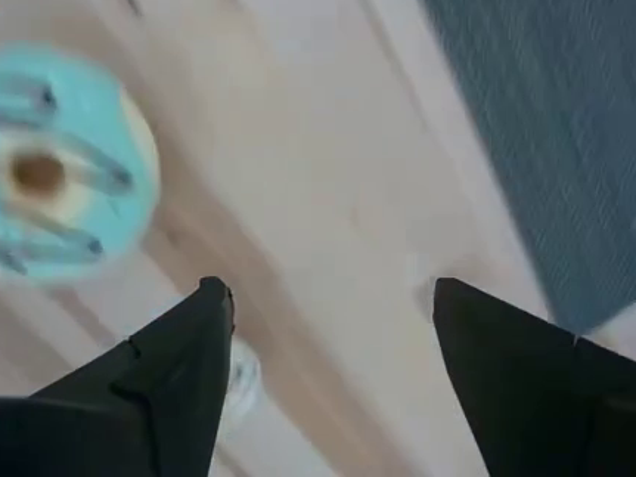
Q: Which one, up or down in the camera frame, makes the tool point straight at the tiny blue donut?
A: up
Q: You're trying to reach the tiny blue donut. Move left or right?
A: left
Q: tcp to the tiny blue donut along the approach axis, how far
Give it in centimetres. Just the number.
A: 5.8
